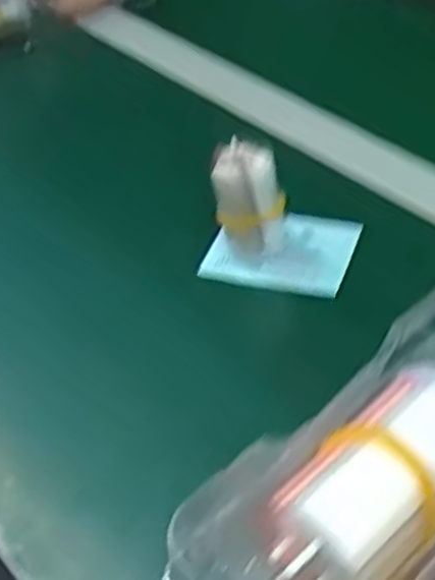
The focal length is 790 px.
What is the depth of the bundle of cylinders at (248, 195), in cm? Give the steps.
Endpoints: (233, 135), (252, 255)
Real span ~ 6.9 cm
Apparent span = sqrt((252 - 233)**2 + (255 - 135)**2) = 121 px
Distance = focal length * real span / apparent span = 790 * 6.9 / 121 = 45.0 cm
